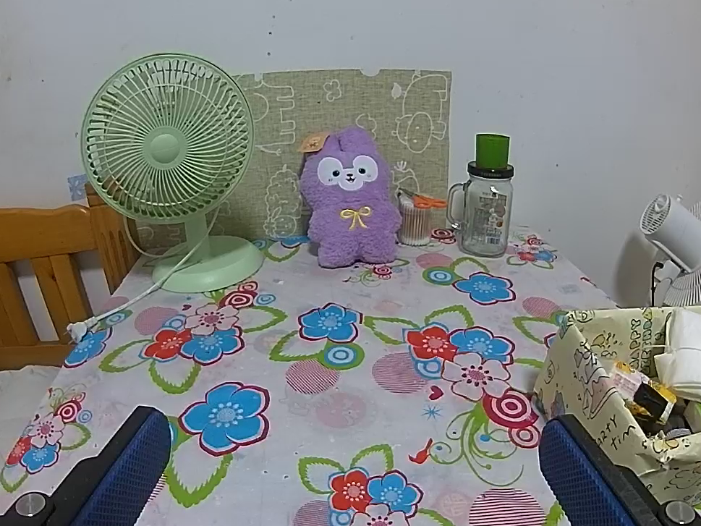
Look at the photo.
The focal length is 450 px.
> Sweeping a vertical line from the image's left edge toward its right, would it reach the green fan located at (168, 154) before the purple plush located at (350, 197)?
yes
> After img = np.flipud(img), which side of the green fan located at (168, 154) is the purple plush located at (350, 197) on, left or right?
right
